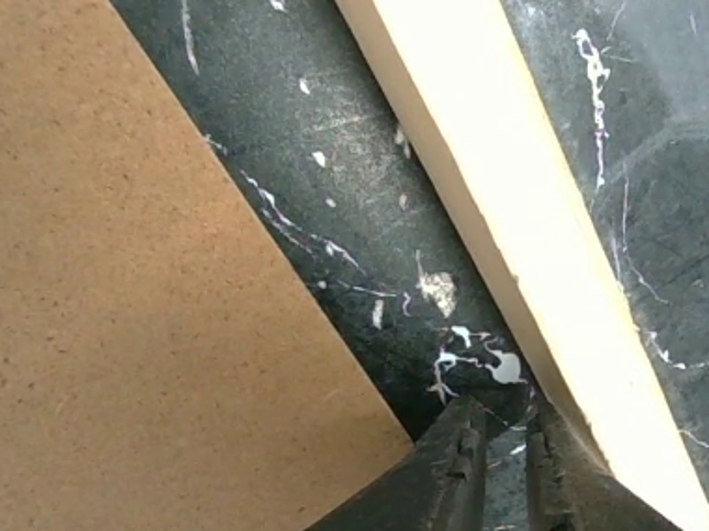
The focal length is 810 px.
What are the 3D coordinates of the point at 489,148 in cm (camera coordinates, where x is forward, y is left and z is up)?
(11.4, -1.9, 1.7)

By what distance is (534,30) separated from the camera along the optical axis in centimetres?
12.5

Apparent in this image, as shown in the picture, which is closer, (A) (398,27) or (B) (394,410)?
(A) (398,27)

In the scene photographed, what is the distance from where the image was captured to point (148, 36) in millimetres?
112

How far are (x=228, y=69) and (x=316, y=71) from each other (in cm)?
1.2

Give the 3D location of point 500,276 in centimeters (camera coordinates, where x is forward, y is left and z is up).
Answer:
(12.9, -2.4, -0.2)

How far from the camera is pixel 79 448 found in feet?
0.41

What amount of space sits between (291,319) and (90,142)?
1.45 inches

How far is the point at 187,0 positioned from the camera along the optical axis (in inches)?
4.41

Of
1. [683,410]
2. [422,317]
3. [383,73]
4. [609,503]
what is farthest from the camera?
[683,410]

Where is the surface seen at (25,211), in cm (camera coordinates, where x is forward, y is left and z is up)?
(11.2, 4.1, 0.7)

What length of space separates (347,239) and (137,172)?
32mm

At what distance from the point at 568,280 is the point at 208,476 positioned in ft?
0.21

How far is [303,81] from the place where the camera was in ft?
0.39

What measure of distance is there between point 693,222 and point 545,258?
44mm

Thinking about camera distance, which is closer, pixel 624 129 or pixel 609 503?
pixel 609 503

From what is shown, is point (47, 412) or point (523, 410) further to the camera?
point (523, 410)

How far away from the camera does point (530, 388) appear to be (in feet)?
0.49

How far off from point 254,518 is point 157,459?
0.02 metres

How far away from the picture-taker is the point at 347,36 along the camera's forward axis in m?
0.12

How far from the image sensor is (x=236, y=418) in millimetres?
130

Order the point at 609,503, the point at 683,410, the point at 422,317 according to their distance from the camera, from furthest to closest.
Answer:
the point at 683,410 > the point at 422,317 > the point at 609,503

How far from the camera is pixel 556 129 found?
0.13 metres
